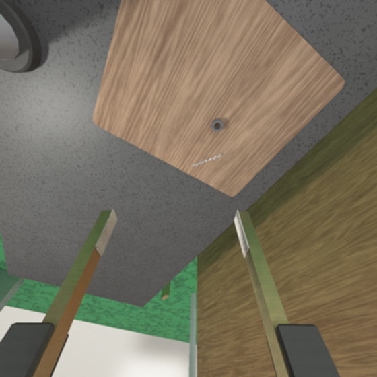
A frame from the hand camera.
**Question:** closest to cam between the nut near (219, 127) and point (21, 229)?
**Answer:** The nut near (219, 127) is closer.

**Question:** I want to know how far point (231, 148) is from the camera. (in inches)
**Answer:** About 13.6 inches.

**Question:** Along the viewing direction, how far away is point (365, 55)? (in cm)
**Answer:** About 25.5 centimetres.

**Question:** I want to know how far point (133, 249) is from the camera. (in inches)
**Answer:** It's about 22.4 inches away.

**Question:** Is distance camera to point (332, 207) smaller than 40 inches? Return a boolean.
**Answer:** true

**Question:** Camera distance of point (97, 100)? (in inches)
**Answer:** Looks like 11.9 inches.

